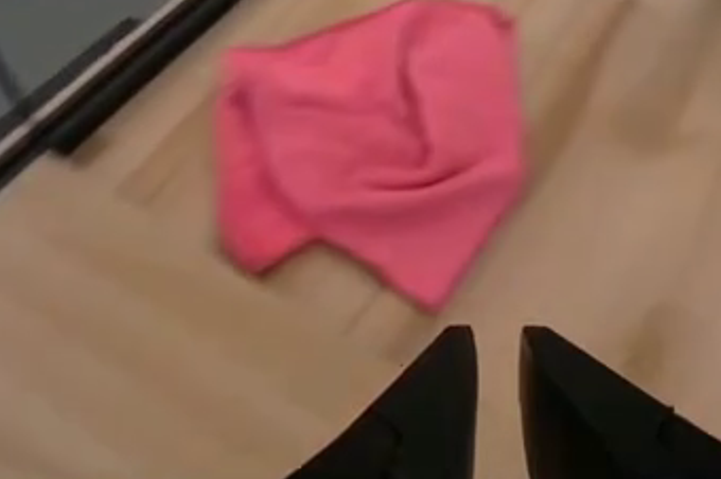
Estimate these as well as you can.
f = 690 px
Q1. Before I do anything, I need to know how wide the cloth located at [367, 111] is.
A1. Approximately 21.3cm.

